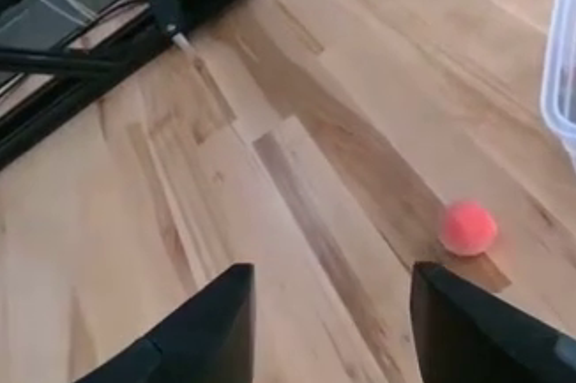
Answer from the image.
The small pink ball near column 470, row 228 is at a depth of 33.0 cm.
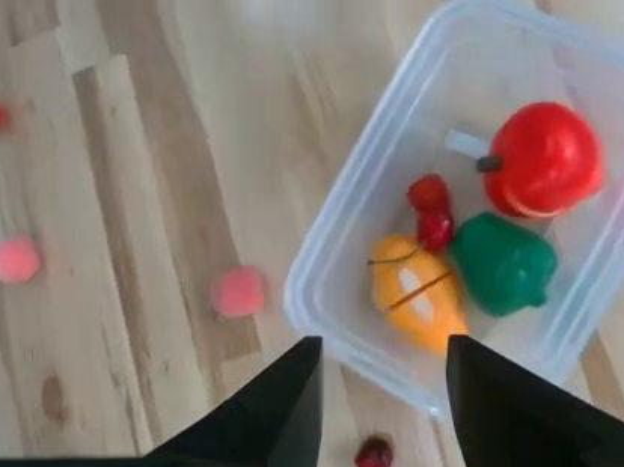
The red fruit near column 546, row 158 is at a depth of 23.5 cm.
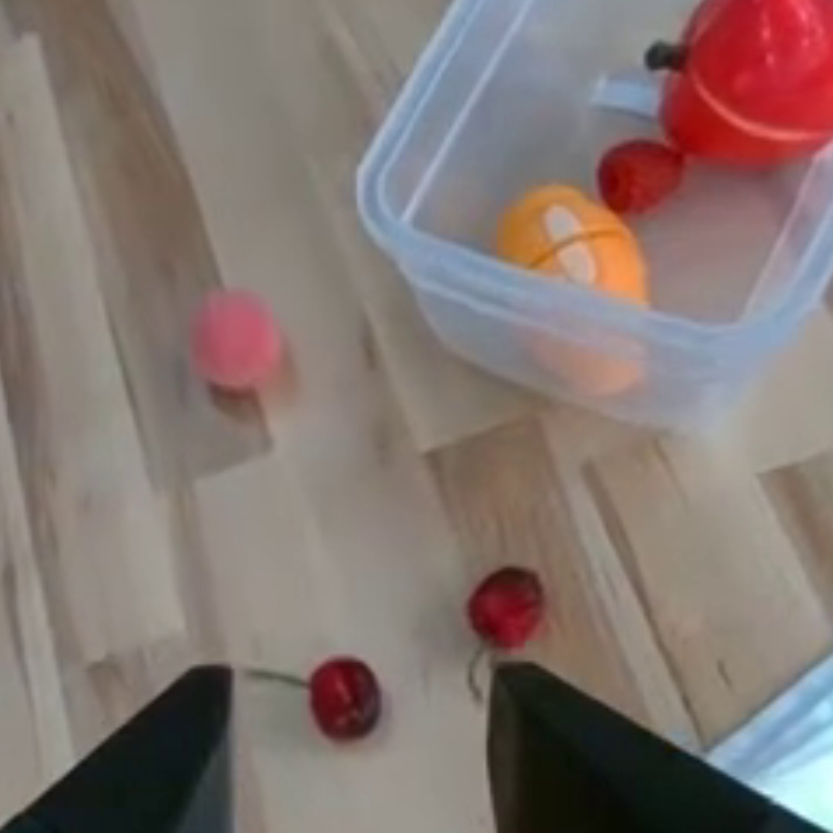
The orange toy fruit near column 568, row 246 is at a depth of 33.8 cm.
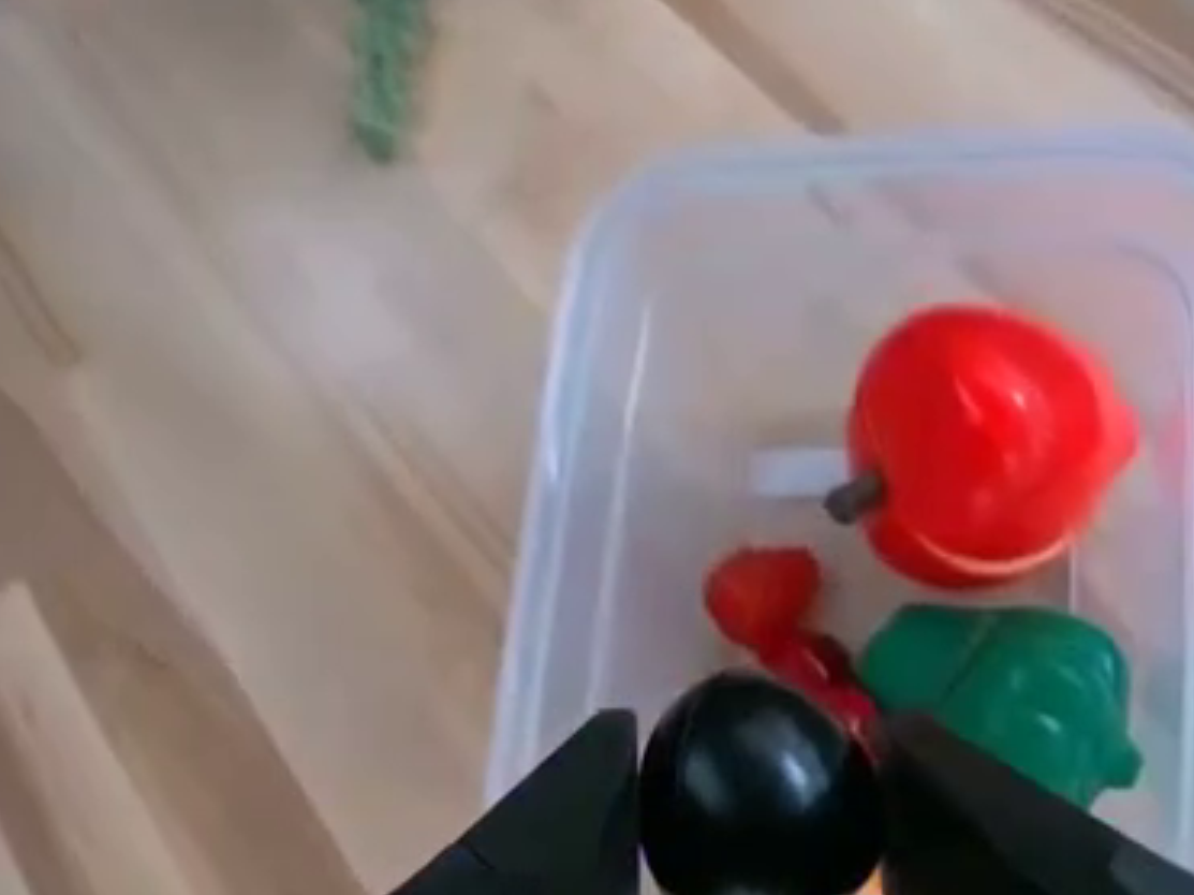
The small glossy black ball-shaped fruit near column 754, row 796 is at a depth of 9.4 cm.
